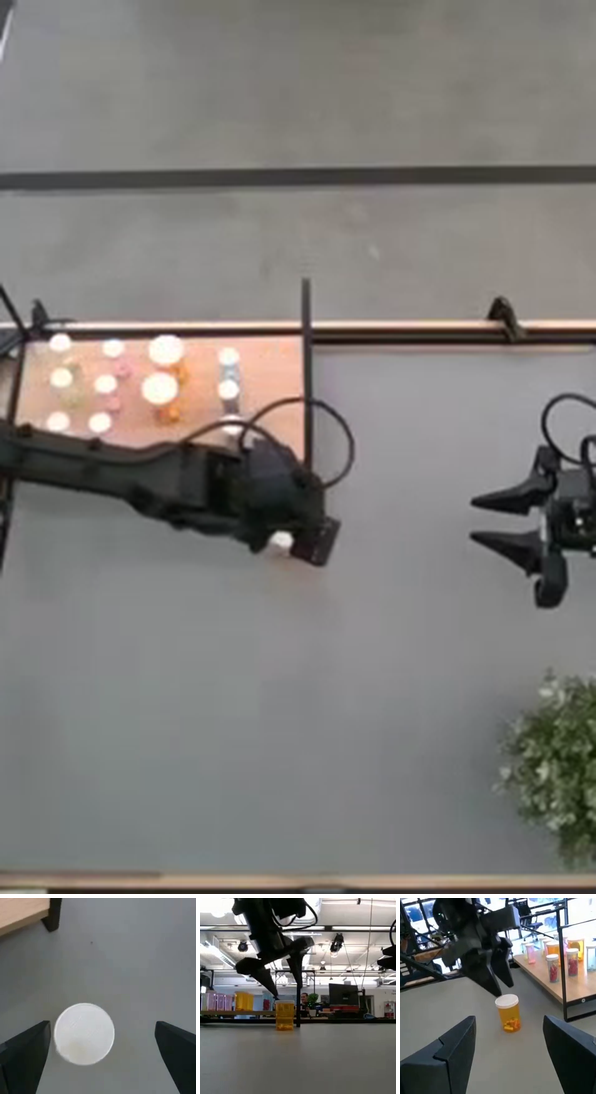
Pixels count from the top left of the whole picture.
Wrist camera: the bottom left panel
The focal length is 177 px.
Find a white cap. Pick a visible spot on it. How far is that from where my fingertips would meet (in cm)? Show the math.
Where the fingertips would meet: at (104, 1028), depth ≈ 11.0 cm
White cap: at (85, 1033), depth ≈ 13.5 cm
Forward = object depth - fingertip depth = 13.5 - 11.0 = 2.5 cm
Right of the fingertips ≈ -1.2 cm
Down from the fingertips ≈ 0.8 cm
Distance = √(forward² + right² + down²) = √(2.5² + (-1.2)² + 0.8²) = 2.9 cm
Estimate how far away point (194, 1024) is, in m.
0.229
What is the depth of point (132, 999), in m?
0.214
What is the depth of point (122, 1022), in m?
0.210
